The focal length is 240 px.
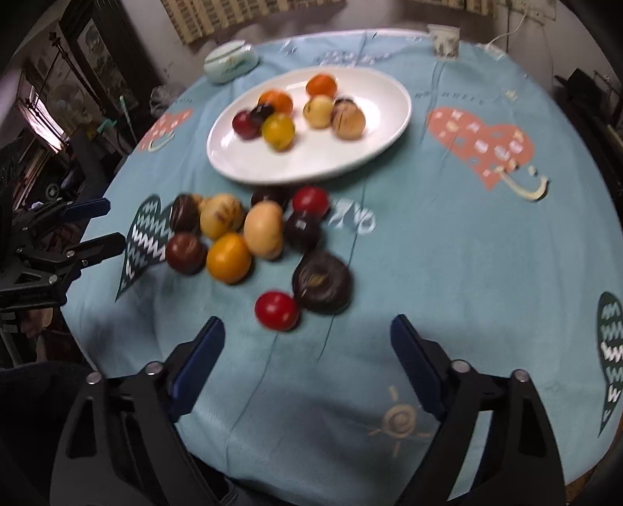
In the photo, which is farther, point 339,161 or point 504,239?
point 339,161

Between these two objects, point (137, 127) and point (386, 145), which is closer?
point (386, 145)

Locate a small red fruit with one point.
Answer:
(277, 310)

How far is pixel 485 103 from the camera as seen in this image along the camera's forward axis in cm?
22.7

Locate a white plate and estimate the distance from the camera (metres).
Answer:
(311,164), 0.235 metres

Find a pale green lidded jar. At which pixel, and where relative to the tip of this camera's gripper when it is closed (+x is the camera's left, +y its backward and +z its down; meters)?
(230, 62), offset (0.175, -0.257, -0.464)

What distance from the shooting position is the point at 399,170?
0.213 m

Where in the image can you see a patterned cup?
(444,40)

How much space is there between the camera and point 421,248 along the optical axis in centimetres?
17.7

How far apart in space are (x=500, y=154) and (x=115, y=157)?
9.990 ft

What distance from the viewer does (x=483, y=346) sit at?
131mm

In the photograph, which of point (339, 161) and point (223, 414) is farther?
point (339, 161)

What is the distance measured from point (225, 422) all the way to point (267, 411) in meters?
0.040

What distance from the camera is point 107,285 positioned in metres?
0.248

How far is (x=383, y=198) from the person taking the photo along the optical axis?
204 millimetres

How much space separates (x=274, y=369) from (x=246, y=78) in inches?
21.39

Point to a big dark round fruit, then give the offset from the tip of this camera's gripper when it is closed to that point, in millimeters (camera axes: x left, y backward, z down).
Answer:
(321, 281), offset (-7, -33, -18)

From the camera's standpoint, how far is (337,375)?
0.150m

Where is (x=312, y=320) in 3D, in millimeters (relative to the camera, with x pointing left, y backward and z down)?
(-3, -172, 48)

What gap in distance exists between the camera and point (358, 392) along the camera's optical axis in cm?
14.1

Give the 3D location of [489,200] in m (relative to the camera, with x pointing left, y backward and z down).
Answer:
(-0.173, -0.177, -0.051)

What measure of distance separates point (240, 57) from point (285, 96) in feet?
1.004
